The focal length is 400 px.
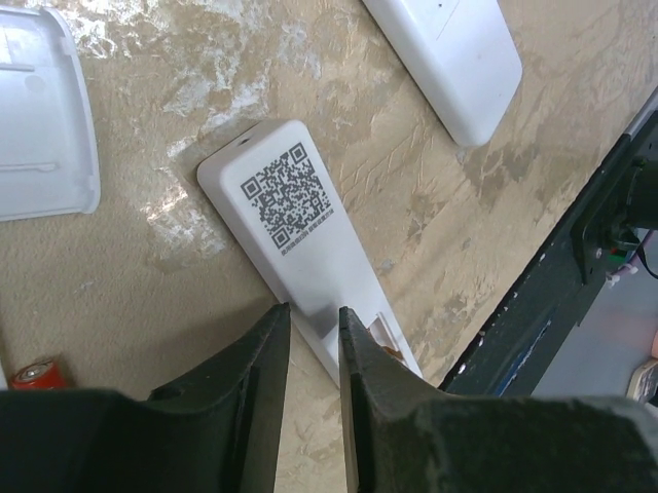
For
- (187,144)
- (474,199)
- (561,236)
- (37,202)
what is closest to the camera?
(37,202)

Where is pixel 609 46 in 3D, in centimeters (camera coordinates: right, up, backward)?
(21.4, 15.9, -31.0)

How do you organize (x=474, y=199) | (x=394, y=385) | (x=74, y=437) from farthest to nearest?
(x=474, y=199), (x=394, y=385), (x=74, y=437)

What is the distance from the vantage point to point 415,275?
8.51 inches

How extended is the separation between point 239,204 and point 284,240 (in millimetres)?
20

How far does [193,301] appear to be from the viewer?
0.453 feet

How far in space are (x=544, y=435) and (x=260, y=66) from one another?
13.5 cm

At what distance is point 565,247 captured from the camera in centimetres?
33.2

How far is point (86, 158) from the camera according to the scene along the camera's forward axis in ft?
0.348

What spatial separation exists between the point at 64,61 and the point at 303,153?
0.220ft

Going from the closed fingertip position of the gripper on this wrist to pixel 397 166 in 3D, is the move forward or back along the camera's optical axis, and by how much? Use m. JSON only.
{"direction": "forward", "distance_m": 0.040}

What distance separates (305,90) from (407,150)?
0.063 metres

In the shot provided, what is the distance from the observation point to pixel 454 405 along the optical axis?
0.108 ft

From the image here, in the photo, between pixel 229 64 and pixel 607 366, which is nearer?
pixel 229 64

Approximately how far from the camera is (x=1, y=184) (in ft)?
0.318

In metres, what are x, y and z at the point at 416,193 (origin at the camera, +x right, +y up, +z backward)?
(0.041, 0.028, -0.202)

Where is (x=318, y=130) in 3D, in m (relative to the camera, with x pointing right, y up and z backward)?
(-0.007, 0.046, -0.155)

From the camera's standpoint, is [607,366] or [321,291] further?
[607,366]

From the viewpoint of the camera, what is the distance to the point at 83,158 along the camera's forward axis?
4.16 inches

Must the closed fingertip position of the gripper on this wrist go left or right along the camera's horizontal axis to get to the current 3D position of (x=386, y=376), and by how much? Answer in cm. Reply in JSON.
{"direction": "right", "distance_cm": 1.9}

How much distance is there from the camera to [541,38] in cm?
24.4

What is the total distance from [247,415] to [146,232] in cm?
7.2

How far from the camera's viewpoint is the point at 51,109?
0.100m

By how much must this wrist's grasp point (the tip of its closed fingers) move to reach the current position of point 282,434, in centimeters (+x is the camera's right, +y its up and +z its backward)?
(-1.6, -5.9, -3.1)

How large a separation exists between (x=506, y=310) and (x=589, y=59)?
7.73 inches

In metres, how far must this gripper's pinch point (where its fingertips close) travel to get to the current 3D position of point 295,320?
0.009
